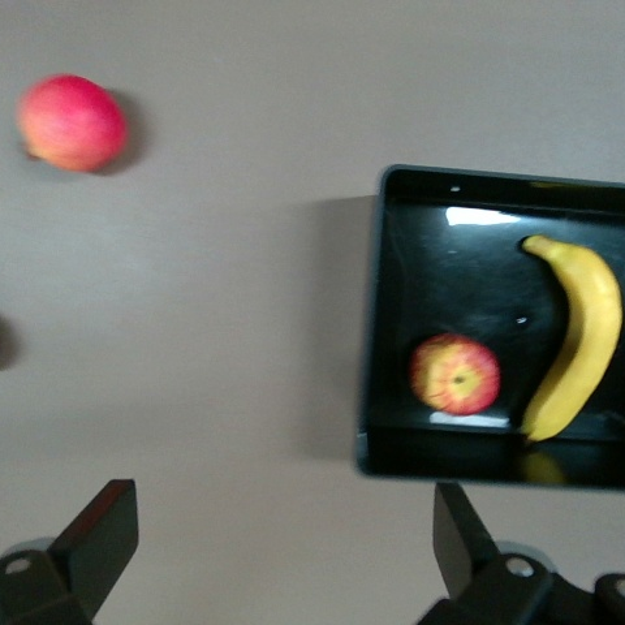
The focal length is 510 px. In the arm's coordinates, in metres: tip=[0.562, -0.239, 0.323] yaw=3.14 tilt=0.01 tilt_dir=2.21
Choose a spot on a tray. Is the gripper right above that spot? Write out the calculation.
Tray: pixel (452, 272)
Spot straight below the gripper: (304, 351)
Offset right in the image ≈ 0.142 m
Offset up in the image ≈ 0.072 m
Image right, in the arm's axes = (cos(yaw), sin(yaw)) = (cos(3.14), sin(3.14)) = (-1.000, 0.002)
Image up, in the arm's axes = (-sin(yaw), cos(yaw)) = (-0.002, -1.000)
Move = offset right × image right + offset up × image up = 0.142 × (-1.000, 0.002) + 0.072 × (-0.002, -1.000) = (-0.142, -0.072) m
Target = tip + move = (0.562, -0.239) + (-0.142, -0.072) = (0.420, -0.311) m
Distance to move = √((-0.142)² + (-0.072)²) = 0.159 m
Lined up (within 0.02 m)? 0.159 ≥ 0.02, so no
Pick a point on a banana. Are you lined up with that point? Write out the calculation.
Banana: pixel (586, 276)
Spot straight below the gripper: (304, 351)
Offset right in the image ≈ 0.252 m
Offset up in the image ≈ 0.066 m
Image right, in the arm's axes = (cos(yaw), sin(yaw)) = (cos(3.14), sin(3.14)) = (-1.000, 0.002)
Image up, in the arm's axes = (-sin(yaw), cos(yaw)) = (-0.002, -1.000)
Move = offset right × image right + offset up × image up = 0.252 × (-1.000, 0.002) + 0.066 × (-0.002, -1.000) = (-0.252, -0.065) m
Target = tip + move = (0.562, -0.239) + (-0.252, -0.065) = (0.310, -0.304) m
Distance to move = √((-0.252)² + (-0.065)²) = 0.260 m
Lined up (within 0.02 m)? 0.260 ≥ 0.02, so no
